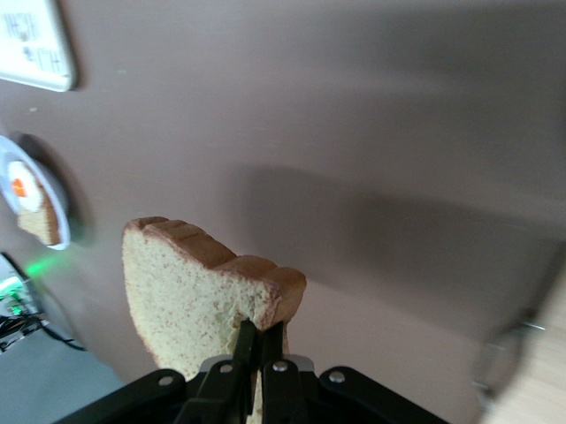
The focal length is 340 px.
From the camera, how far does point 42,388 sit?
101.6 cm

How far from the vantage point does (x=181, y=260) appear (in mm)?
168

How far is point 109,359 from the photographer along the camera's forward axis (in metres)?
0.920

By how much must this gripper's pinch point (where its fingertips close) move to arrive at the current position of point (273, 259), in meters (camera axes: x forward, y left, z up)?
(0.204, 0.001, 0.011)

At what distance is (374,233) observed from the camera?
0.932 feet

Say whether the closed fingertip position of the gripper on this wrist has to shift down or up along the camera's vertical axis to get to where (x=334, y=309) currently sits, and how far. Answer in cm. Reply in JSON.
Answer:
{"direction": "down", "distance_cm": 3.9}

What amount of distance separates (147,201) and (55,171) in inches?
9.38

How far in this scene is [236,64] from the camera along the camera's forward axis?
0.284m

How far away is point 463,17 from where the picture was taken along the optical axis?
0.190 meters

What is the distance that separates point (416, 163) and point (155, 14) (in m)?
0.264

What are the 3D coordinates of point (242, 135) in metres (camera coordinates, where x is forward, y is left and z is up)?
(0.315, 0.039, 0.072)

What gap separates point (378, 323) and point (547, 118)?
0.712 ft

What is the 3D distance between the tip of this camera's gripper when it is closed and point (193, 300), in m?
0.039

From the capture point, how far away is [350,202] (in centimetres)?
28.4

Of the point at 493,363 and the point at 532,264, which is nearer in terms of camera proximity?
the point at 532,264

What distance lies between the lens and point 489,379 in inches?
11.10

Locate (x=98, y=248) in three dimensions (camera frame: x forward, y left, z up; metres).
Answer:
(0.612, 0.335, -0.063)

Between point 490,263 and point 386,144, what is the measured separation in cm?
11.3

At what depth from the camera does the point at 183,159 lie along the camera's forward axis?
1.228ft

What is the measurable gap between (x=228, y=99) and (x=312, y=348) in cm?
29.0

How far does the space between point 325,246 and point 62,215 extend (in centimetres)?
46.1

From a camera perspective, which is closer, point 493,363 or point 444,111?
point 444,111

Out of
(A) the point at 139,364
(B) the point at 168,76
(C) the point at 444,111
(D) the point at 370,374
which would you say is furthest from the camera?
(A) the point at 139,364

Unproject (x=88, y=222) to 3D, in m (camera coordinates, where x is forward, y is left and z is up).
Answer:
(0.584, 0.337, -0.015)

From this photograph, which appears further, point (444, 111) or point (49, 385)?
point (49, 385)

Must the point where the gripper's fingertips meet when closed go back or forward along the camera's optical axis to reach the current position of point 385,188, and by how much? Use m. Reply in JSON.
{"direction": "forward", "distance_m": 0.098}

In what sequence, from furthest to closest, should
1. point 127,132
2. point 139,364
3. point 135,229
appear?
point 139,364, point 127,132, point 135,229
